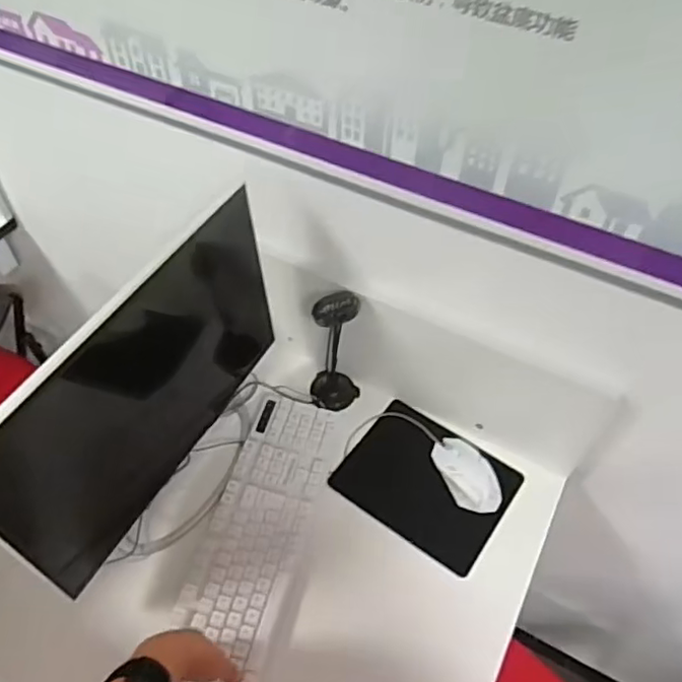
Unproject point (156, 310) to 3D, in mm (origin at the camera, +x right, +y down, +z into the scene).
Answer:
(-326, -54, 1092)

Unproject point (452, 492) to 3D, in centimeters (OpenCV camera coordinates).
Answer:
(15.4, 21.1, 85.8)

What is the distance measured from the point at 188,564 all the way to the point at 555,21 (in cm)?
69.6

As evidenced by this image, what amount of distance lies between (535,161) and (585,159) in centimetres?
4.3

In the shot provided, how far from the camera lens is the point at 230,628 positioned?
721 mm

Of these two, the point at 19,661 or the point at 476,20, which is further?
the point at 19,661

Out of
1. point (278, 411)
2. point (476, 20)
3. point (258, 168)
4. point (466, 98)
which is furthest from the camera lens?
point (278, 411)

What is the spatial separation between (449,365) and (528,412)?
12.9 cm

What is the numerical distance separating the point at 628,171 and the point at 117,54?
56.8 cm

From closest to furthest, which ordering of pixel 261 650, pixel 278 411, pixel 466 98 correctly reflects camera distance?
pixel 466 98
pixel 261 650
pixel 278 411

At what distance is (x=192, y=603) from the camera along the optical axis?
736mm

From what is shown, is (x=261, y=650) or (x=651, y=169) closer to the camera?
(x=651, y=169)

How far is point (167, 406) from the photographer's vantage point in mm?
961

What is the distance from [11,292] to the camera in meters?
1.094

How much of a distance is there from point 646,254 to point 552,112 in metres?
0.231

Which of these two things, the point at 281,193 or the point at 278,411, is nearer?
the point at 281,193

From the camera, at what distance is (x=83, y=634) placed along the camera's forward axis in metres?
0.796

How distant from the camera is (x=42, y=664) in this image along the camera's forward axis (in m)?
0.769

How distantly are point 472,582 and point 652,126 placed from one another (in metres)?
0.572

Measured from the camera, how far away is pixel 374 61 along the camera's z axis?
57.0cm

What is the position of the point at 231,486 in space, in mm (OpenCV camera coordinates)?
(-147, 196, 829)

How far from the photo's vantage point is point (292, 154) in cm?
76.2

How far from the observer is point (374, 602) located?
0.776 m
